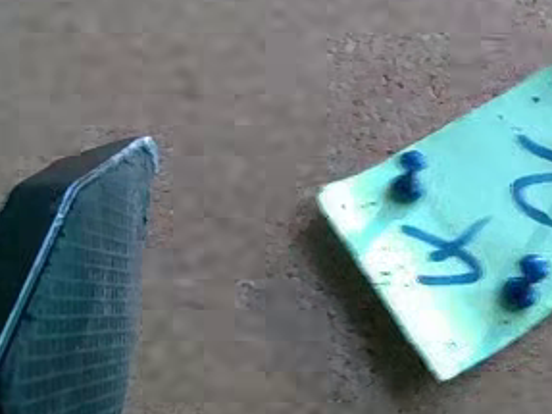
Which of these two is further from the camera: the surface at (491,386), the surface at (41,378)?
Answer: the surface at (491,386)
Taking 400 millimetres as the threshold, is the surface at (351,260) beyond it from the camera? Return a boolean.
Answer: false
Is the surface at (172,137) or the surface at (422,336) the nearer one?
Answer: the surface at (422,336)
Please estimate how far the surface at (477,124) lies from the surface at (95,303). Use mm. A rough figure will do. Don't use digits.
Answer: one hundred twenty-nine millimetres
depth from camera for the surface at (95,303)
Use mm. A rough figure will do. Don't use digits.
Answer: eighty-one millimetres
